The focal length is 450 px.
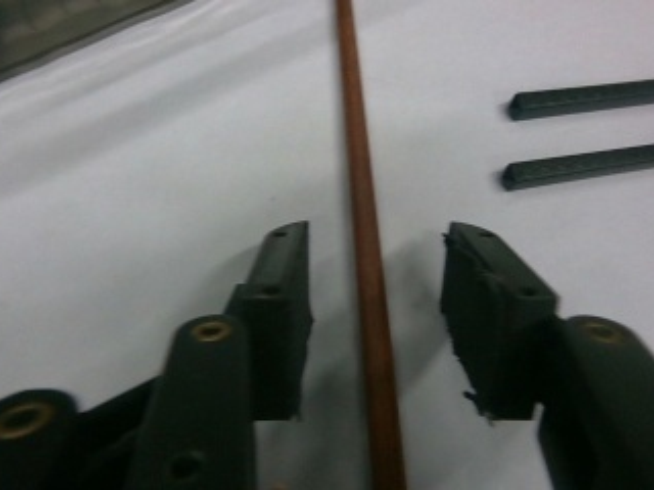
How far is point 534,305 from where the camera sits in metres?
0.069

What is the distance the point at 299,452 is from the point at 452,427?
35mm

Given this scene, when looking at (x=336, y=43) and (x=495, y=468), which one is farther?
(x=336, y=43)

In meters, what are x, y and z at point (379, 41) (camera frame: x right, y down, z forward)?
(0.016, -0.063, 0.138)

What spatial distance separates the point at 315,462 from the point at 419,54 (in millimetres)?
118

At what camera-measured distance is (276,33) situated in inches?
5.45

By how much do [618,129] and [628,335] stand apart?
89mm

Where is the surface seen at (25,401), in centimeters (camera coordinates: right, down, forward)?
(-3.9, 2.0, 5.7)

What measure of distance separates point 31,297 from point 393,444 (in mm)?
94

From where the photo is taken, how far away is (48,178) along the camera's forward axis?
121mm

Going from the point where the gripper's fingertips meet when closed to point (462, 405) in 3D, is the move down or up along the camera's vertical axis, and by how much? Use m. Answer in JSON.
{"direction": "down", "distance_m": 0.030}

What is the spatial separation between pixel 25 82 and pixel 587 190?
164 mm

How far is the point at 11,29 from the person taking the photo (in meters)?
0.119

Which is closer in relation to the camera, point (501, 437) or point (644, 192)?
point (501, 437)

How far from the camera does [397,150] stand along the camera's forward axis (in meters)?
0.125

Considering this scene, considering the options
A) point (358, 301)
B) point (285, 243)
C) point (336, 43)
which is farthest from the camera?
point (336, 43)

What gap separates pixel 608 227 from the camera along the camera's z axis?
0.118 meters

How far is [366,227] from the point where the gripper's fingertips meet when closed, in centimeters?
1.2

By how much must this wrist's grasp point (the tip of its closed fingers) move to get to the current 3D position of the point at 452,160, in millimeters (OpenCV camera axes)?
(23, -32, 11)

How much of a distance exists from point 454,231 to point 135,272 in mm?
78

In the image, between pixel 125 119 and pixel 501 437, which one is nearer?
pixel 501 437

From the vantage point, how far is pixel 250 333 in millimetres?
73

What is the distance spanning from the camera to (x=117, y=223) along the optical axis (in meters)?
0.117

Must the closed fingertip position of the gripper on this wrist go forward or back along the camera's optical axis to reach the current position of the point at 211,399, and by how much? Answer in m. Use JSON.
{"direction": "back", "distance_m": 0.058}

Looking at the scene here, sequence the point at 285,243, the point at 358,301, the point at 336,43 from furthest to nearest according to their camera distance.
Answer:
the point at 336,43 → the point at 358,301 → the point at 285,243

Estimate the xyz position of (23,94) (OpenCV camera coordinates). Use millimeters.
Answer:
(-88, -43, 130)

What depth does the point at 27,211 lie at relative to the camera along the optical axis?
4.63 inches
